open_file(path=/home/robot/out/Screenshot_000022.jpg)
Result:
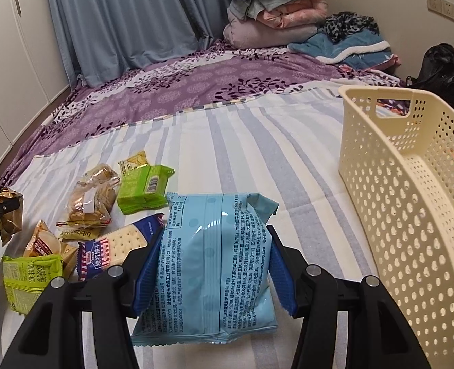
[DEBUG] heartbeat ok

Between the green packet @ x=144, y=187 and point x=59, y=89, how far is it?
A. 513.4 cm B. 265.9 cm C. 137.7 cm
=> C
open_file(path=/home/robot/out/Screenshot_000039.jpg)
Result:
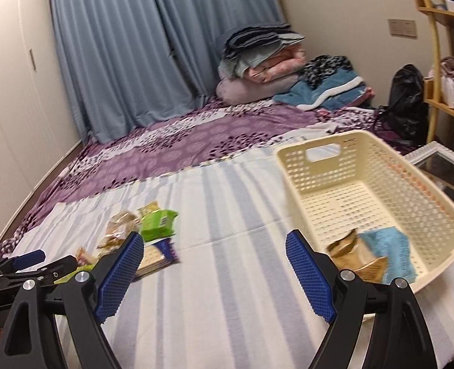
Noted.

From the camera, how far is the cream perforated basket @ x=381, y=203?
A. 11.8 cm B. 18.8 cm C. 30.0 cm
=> C
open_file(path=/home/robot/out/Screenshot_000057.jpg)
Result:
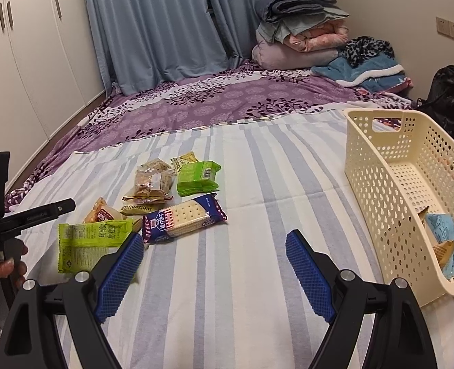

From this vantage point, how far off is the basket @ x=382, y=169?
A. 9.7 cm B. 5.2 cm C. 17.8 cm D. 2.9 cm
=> C
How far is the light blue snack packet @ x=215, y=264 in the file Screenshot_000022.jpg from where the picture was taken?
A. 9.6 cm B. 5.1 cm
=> A
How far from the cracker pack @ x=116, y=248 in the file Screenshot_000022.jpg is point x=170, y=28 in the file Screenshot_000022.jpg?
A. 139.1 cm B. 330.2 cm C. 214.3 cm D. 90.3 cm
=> A
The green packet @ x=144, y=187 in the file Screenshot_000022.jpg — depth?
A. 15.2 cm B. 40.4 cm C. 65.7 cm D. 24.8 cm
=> D
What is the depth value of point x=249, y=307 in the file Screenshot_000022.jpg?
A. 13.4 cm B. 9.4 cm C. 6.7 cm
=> B
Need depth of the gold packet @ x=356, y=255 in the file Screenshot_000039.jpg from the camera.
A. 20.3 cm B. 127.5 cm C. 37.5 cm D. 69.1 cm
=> A
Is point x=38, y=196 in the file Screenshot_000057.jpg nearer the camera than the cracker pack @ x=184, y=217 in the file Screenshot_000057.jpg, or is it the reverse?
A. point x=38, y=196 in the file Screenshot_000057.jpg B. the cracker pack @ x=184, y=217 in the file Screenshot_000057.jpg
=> B
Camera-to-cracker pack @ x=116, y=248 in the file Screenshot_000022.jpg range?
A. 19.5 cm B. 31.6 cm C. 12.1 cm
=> A
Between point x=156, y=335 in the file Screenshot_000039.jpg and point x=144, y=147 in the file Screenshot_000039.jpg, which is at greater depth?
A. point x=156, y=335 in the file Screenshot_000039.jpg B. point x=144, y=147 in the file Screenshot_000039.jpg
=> B
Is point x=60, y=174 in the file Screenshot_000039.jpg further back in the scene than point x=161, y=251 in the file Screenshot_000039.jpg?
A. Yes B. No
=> A
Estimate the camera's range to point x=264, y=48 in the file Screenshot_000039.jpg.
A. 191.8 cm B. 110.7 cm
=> B
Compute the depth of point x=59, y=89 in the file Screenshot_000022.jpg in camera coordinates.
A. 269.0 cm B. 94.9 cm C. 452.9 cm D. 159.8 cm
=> B
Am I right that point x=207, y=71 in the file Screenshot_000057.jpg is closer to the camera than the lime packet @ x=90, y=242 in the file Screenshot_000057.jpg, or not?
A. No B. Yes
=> A
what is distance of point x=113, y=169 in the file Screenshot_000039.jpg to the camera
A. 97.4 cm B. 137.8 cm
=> A
